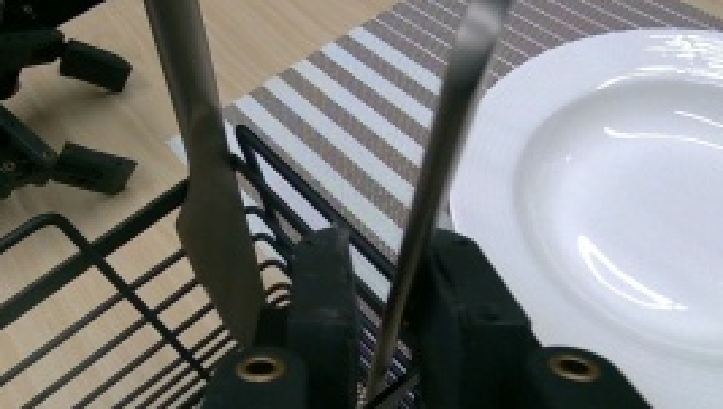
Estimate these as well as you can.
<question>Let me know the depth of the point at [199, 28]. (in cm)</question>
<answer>Seen from the camera, the point at [199, 28] lies at a depth of 13.0 centimetres.</answer>
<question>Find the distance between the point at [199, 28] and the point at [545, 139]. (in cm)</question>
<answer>The segment joining the point at [199, 28] and the point at [545, 139] has a length of 20.9 centimetres.</answer>
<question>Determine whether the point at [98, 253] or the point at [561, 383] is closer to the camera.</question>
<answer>Depth-wise, of the point at [98, 253] and the point at [561, 383], the nearer is the point at [561, 383].</answer>
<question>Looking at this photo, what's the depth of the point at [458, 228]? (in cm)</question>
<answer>The distance between the lens and the point at [458, 228] is 25.3 centimetres.</answer>
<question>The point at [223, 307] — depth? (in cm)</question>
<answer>As far as I can tell, the point at [223, 307] is 18.4 centimetres from the camera.</answer>
